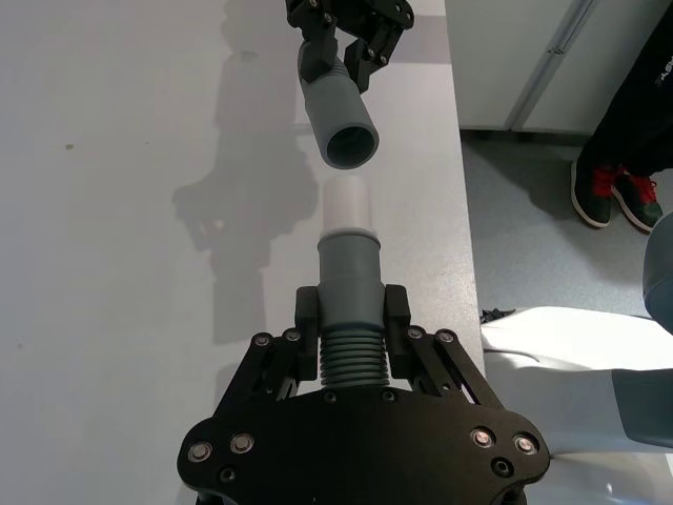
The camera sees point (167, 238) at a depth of 27.7 centimeters.
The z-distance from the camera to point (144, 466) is 20.2 centimeters.
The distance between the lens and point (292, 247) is 28.8 centimeters.
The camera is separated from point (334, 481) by 9.7 centimeters.
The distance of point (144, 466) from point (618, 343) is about 81.5 centimeters.
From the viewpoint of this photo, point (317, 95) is 20.4 centimeters away.
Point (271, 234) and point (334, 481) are 21.0 centimeters apart.
